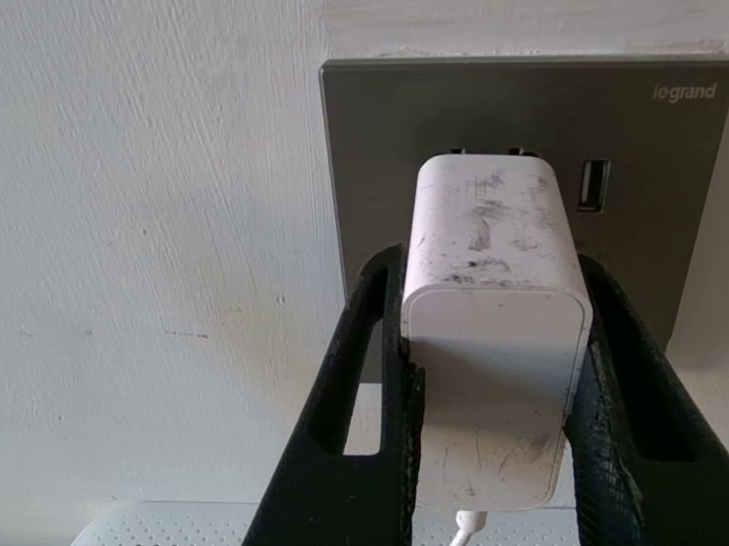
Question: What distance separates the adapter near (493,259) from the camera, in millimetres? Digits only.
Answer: 100

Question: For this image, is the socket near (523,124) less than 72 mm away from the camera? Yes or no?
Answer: no

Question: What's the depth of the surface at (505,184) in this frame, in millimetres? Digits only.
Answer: 121

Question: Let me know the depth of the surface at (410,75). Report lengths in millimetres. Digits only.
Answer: 138

